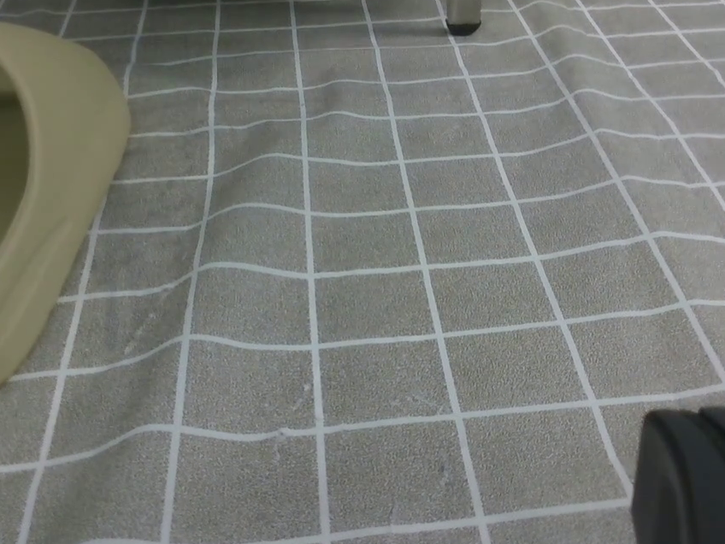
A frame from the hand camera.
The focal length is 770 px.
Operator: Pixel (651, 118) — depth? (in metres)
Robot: Roughly 0.408m from the viewpoint.
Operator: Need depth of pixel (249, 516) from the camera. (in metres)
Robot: That's 0.245m.
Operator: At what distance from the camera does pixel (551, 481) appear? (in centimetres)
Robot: Looks like 25.0cm.
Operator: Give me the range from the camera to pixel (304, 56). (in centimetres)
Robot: Estimated at 46.9cm.
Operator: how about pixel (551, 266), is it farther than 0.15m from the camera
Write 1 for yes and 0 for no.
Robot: 1
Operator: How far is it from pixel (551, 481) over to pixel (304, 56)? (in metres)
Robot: Close to 0.311m.
